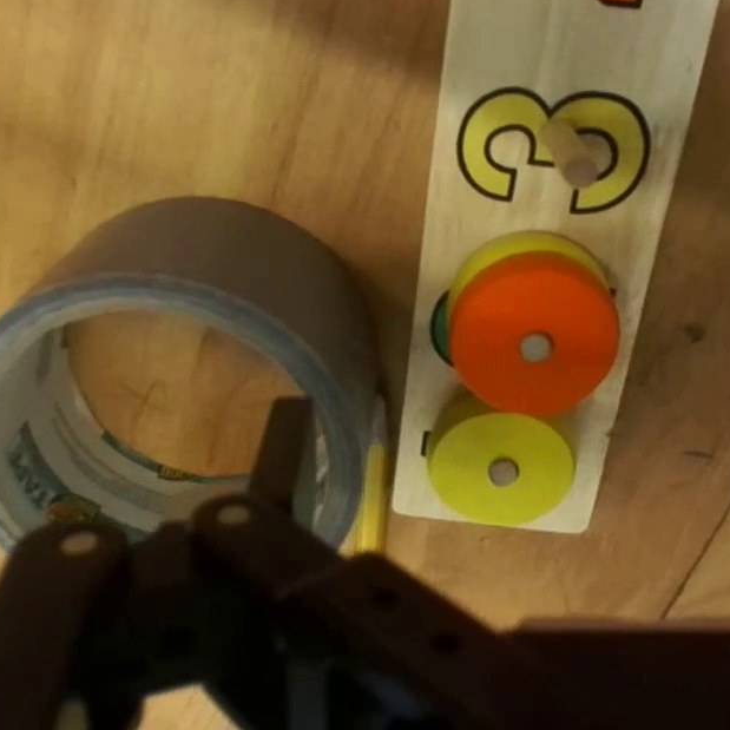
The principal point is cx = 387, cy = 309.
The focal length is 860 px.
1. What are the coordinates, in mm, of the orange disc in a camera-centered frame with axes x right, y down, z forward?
(32, 0, 183)
